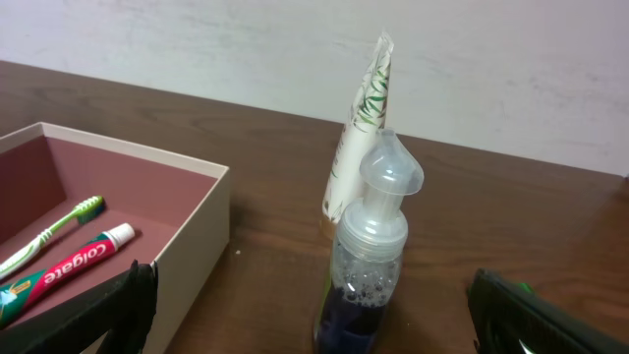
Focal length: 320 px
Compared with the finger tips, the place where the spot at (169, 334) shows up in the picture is lower.
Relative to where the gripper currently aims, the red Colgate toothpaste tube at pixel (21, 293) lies 212mm to the left and 102mm down.
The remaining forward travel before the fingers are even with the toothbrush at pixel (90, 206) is 192mm.
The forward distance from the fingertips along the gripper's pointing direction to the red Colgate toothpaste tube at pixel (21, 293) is 101mm.
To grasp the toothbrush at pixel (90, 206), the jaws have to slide left.
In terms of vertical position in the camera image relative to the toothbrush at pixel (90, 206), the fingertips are further down.
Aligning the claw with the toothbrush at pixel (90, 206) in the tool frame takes 214mm to the left and 83mm down.
